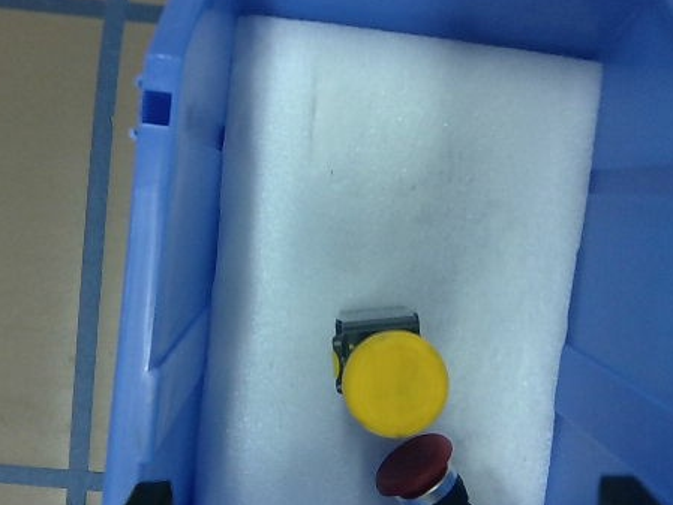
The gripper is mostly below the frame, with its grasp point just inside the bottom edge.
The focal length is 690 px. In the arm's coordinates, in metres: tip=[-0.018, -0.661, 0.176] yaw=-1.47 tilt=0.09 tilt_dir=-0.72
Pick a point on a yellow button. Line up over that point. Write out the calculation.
Yellow button: pixel (393, 379)
Going straight down, the gripper lands at: (347, 394)
Error right in the image ≈ 0.017 m
Error up in the image ≈ 0.005 m
Image right, in the arm's axes = (cos(yaw), sin(yaw)) = (cos(-1.47), sin(-1.47)) = (0.101, -0.995)
Image up, in the arm's axes = (-sin(yaw), cos(yaw)) = (0.995, 0.101)
Move = error right * image right + error up * image up = 0.017 * (0.101, -0.995) + 0.005 * (0.995, 0.101) = (0.007, -0.016) m
New position = tip + move = (-0.018, -0.661) + (0.007, -0.016) = (-0.011, -0.677) m
Distance to move = sqrt(0.007^2 + (-0.016)^2) = 0.017 m
Lined up already (within 0.02 m)? 0.017 < 0.02, so yes
